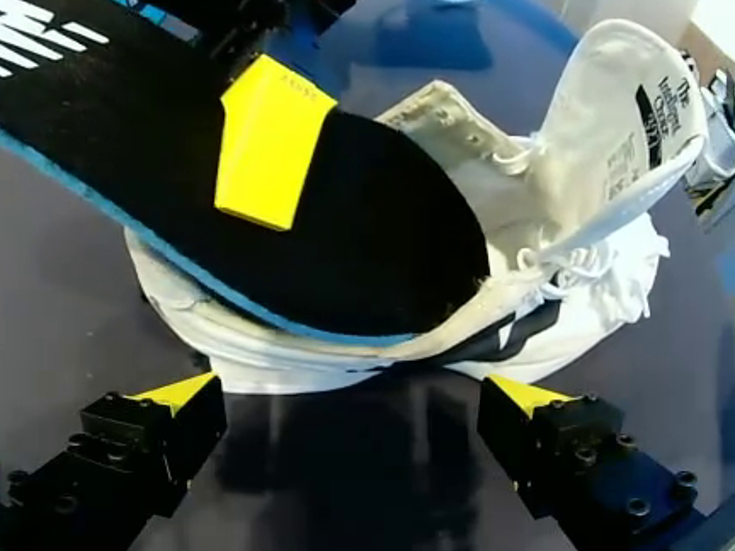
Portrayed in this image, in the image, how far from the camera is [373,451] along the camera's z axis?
0.172 m

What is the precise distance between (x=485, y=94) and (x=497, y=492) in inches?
12.87

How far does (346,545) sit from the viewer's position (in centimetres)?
14.9

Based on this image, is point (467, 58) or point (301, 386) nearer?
point (301, 386)

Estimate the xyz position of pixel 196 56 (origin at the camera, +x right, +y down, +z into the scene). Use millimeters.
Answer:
(-47, -59, 77)

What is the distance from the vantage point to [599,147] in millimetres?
103

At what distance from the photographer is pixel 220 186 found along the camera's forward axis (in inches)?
2.98

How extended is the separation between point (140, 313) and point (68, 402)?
0.273 feet

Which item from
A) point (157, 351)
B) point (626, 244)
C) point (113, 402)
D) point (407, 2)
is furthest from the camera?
point (407, 2)

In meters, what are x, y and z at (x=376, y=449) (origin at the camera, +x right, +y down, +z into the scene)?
(0.005, 0.092, 0.173)

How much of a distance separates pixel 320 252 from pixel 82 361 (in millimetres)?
198

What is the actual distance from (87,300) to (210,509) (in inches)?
6.18

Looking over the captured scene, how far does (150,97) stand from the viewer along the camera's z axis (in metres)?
0.065

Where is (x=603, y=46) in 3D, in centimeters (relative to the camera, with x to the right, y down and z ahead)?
(8.1, -7.4, 8.3)

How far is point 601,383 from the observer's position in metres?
0.192

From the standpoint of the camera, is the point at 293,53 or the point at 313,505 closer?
the point at 293,53

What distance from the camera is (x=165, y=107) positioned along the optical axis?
6.8 centimetres

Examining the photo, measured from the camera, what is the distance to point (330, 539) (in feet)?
0.491

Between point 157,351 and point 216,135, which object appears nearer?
point 216,135

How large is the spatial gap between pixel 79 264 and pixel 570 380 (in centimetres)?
34.3

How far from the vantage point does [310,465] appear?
0.167m

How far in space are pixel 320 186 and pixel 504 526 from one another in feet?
0.651

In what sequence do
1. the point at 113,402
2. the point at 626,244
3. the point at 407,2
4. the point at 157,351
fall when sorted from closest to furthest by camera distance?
the point at 113,402, the point at 626,244, the point at 157,351, the point at 407,2
